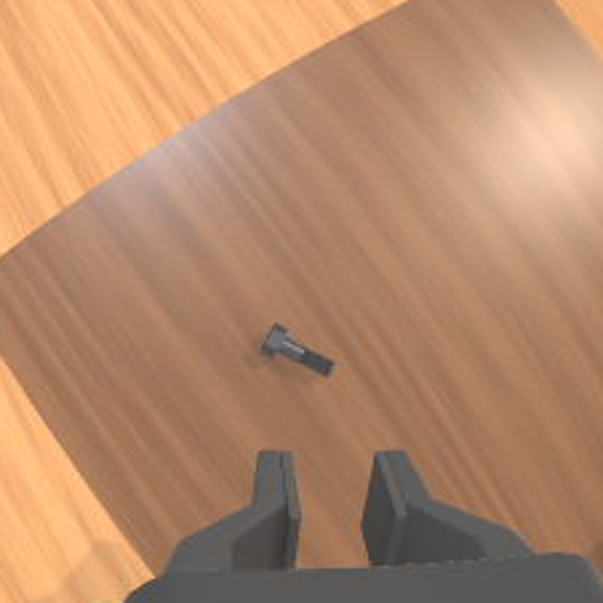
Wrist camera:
The range from the camera to the surface at (156, 257) is 19.4 centimetres.
distance from the surface at (36, 572) to the bolt at (294, 350) is roughly 11.5 centimetres
The bolt at (294, 350) appears at a camera distance of 18.8 centimetres.
The distance of the surface at (228, 238) from the surface at (516, 276) is about 10.3 centimetres.
Looking through the camera, the surface at (516, 276) is about 21.0 centimetres away.
